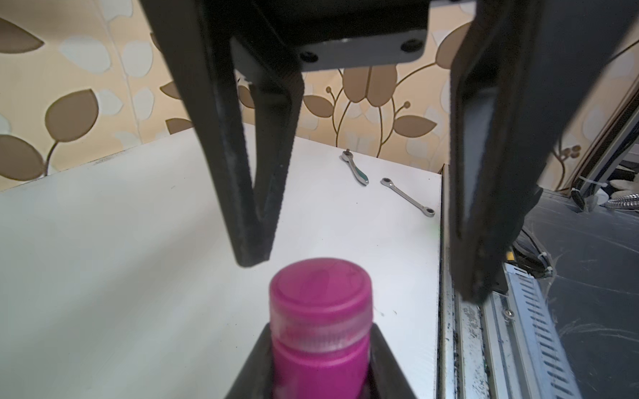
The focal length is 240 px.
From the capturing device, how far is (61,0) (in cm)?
42.9

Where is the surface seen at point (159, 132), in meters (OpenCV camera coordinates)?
(-0.434, -0.171, 0.656)

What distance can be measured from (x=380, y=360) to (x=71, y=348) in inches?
12.40

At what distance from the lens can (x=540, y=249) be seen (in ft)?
1.303

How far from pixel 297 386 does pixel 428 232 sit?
403 mm

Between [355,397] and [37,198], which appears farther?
[37,198]

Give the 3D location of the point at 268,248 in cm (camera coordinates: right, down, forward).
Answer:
(-2.1, 1.9, 10.0)

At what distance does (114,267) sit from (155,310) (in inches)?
3.77

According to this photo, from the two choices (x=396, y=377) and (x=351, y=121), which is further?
(x=351, y=121)

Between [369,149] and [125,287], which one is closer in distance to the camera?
[125,287]

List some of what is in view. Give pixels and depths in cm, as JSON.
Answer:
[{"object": "small magenta plastic paint jar", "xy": [321, 380], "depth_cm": 6.4}]

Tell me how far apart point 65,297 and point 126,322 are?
0.085 metres

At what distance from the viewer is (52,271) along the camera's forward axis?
0.975 ft

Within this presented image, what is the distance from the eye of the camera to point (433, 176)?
1.940ft

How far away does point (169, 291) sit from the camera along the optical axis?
11.38 inches

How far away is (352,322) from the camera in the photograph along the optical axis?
6.8 centimetres

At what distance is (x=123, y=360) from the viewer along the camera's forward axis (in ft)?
0.749

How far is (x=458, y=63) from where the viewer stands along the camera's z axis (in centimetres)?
8.6
